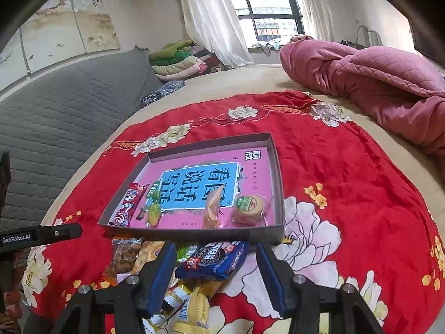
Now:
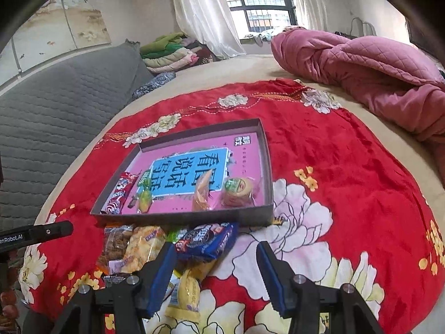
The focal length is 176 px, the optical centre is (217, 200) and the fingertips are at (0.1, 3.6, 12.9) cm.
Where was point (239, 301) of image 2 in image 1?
[247, 318]
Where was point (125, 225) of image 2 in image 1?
[134, 238]
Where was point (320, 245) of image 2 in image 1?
[329, 264]
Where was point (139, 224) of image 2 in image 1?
[149, 238]
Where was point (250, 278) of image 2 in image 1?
[259, 296]
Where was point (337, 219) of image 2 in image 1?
[345, 237]
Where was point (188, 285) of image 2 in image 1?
[198, 302]
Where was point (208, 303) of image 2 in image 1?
[217, 319]
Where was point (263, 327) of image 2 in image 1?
out of view
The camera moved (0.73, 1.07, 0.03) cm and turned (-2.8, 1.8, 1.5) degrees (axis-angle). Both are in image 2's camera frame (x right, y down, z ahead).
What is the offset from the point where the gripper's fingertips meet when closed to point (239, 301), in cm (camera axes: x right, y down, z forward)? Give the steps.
In image 1: (247, 318)
Lens distortion: too large to triangulate
Depth ≈ 14.8 cm
Right of the camera ≈ 2.0 cm
Down from the camera ≈ 9.7 cm
From the fingertips = (right, down, depth) - fingertips = (2.0, 9.7, 14.8) - (0.1, 3.6, 12.9) = (1.9, 6.1, 1.9) cm
Between the fingers? no
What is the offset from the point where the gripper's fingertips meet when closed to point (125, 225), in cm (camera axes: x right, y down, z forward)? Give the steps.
In image 1: (134, 238)
Lens distortion: too large to triangulate
Depth ≈ 24.2 cm
Right of the camera ≈ -14.2 cm
Down from the camera ≈ 3.9 cm
From the fingertips = (right, down, depth) - fingertips = (-14.2, 3.9, 24.2) - (0.1, 3.6, 12.9) = (-14.3, 0.3, 11.3) cm
Between the fingers? no
